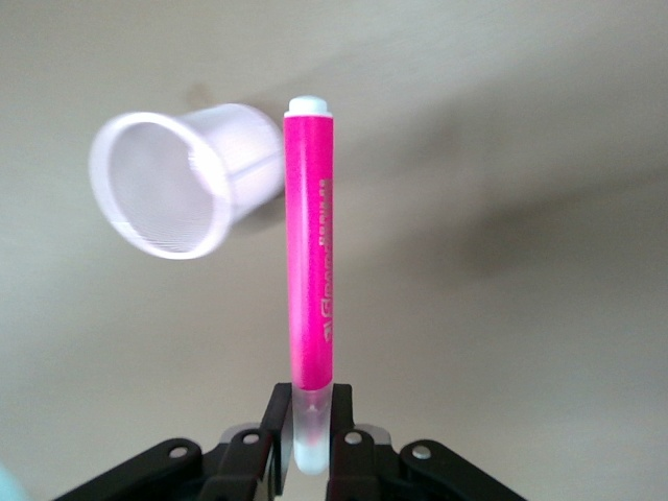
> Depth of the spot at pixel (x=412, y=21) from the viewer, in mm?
roughly 248 mm
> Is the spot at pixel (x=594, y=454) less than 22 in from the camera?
yes
